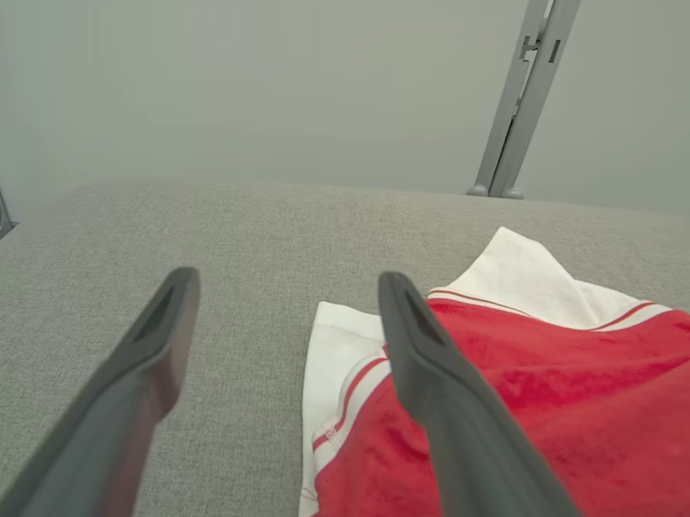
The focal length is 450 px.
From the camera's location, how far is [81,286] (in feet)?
1.012

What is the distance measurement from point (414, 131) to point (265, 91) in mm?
276

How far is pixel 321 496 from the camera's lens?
0.618ft

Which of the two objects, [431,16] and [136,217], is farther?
[431,16]

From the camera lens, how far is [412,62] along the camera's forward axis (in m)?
0.769

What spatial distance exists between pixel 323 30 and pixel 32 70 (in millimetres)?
512

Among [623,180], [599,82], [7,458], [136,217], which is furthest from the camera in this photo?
[623,180]

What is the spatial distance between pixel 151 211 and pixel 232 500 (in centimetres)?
29.5

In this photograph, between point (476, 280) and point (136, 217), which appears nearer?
point (476, 280)

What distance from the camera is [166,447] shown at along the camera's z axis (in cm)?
21.6

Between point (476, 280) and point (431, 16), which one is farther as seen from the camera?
point (431, 16)

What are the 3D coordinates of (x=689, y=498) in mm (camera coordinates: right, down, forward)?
(139, 97, 196)

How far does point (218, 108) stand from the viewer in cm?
77.7

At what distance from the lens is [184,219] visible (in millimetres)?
399

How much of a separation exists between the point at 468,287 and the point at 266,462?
7.68 inches

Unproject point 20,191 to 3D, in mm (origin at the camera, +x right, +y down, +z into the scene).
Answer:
(-660, -139, 824)

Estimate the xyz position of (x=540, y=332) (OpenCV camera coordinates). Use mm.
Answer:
(117, 45, 290)

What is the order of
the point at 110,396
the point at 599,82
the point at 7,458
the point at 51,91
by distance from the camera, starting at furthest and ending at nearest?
the point at 599,82 → the point at 51,91 → the point at 7,458 → the point at 110,396

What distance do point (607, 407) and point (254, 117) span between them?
2.358 feet

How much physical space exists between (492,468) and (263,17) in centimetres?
78.1

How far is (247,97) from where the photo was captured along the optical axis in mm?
772

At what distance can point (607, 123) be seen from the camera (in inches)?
33.24

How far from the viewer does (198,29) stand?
70.6cm
